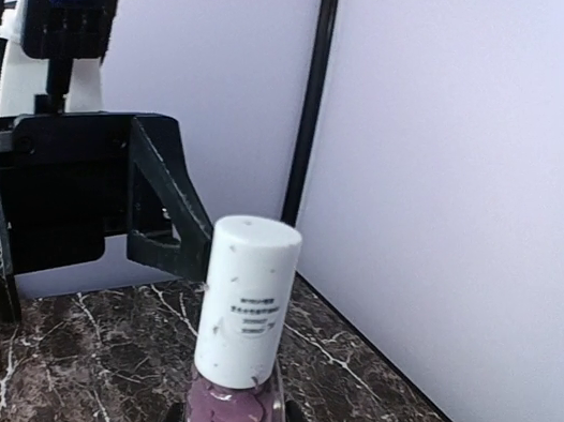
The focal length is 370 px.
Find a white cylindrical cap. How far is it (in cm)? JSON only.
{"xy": [255, 251], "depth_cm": 5.9}
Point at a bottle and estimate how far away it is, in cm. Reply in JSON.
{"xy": [236, 404], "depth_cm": 6.8}
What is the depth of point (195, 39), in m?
0.655
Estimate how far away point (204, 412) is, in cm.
6.6
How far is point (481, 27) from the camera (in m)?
0.439
